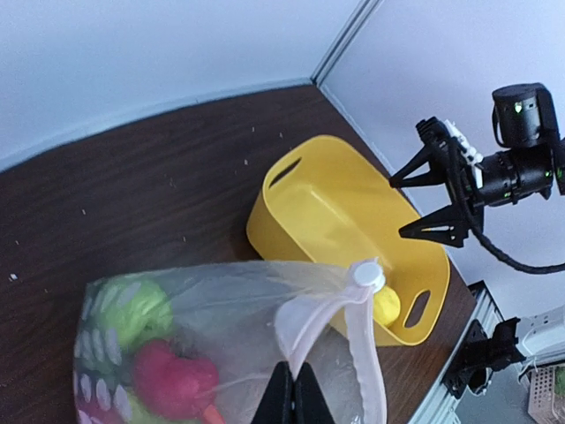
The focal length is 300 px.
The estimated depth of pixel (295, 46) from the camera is 58.8 centimetres.
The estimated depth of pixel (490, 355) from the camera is 44.2 centimetres.
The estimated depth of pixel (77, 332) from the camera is 28.0 centimetres.
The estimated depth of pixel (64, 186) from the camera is 34.8 centimetres.
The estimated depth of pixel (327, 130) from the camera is 65.2 centimetres.
